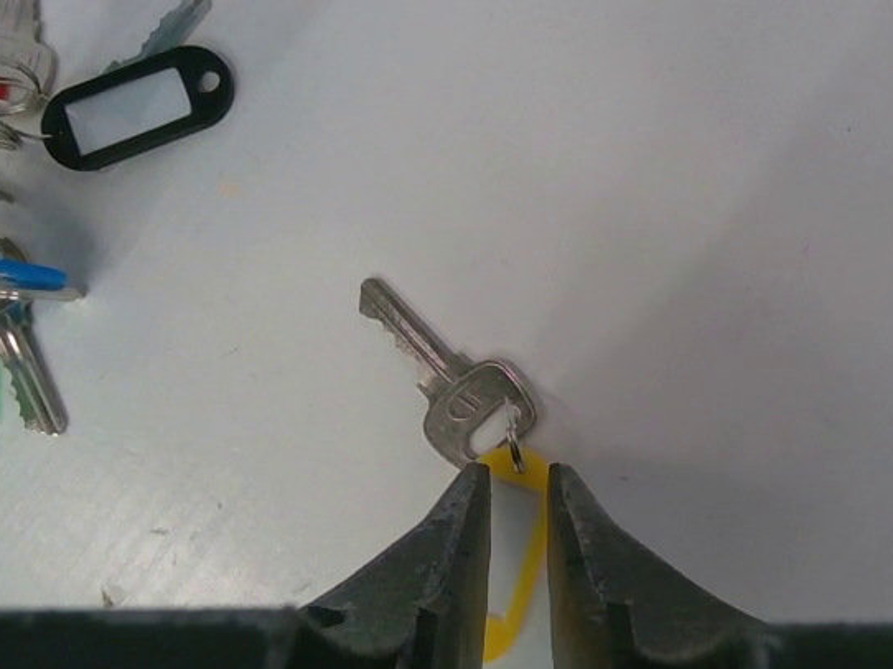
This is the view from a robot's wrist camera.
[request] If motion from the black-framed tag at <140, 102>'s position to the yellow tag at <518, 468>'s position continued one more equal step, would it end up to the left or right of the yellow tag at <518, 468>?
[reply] right
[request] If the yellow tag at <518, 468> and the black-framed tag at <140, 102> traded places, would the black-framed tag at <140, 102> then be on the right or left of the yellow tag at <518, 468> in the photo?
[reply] right
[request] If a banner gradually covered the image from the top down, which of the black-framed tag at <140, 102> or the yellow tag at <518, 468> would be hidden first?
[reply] the black-framed tag
